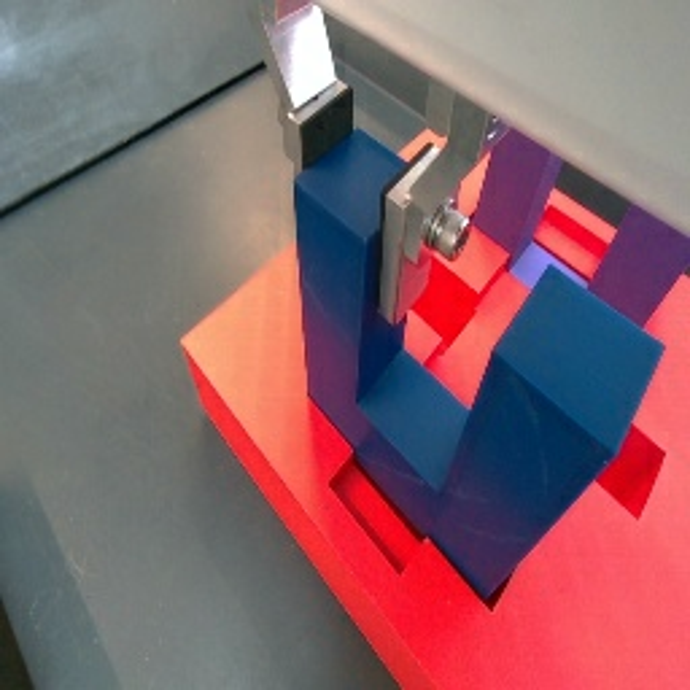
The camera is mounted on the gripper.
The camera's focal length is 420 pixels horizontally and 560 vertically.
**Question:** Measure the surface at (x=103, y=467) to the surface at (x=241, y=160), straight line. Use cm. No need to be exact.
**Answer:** 22cm

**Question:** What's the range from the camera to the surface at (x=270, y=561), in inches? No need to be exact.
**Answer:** 9in

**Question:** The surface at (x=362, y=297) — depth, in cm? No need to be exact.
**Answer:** 13cm

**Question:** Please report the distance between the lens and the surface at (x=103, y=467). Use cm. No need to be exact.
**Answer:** 24cm

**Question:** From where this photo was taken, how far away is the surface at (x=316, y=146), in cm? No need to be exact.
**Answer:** 13cm

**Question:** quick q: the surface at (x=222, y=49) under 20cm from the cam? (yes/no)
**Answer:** no

